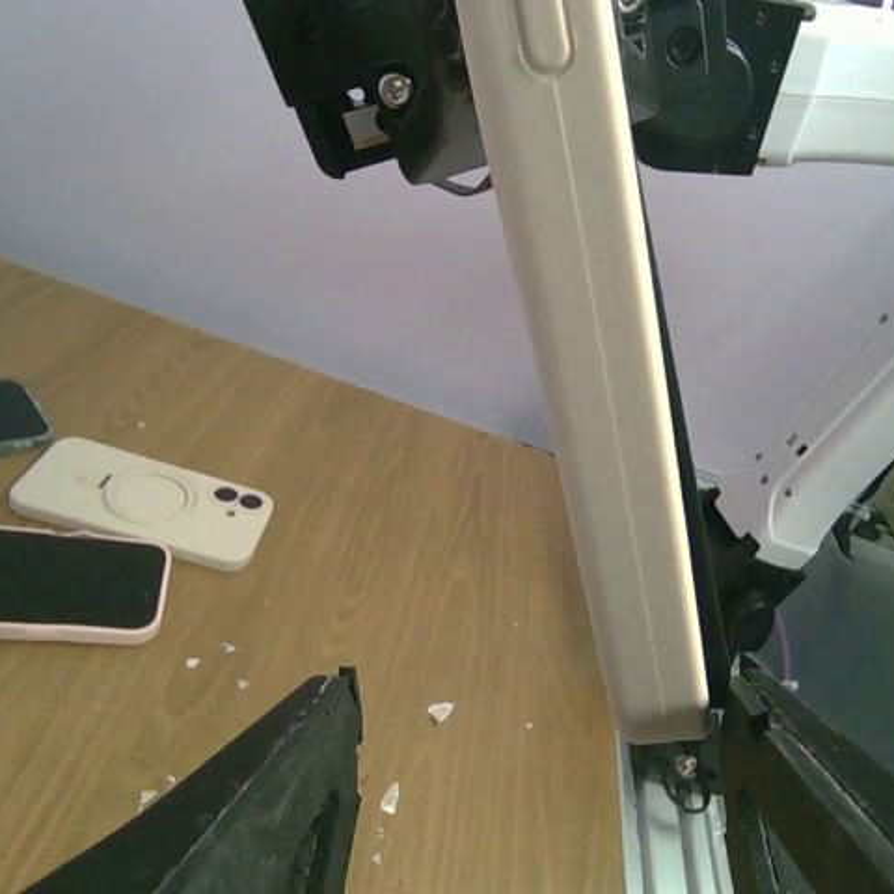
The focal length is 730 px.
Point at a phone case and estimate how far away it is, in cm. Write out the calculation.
Pixel: (92, 485)
Endpoints: (28, 470), (261, 534)
Size in the image = √((261 - 28)² + (534 - 470)²) = 242 px
Actual size ≈ 15.1 cm
Depth = focal length · actual size / size in the image = 730 · 15.1 / 242 = 45.5 cm
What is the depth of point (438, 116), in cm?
14.0
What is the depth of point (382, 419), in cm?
68.5
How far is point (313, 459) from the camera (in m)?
0.60
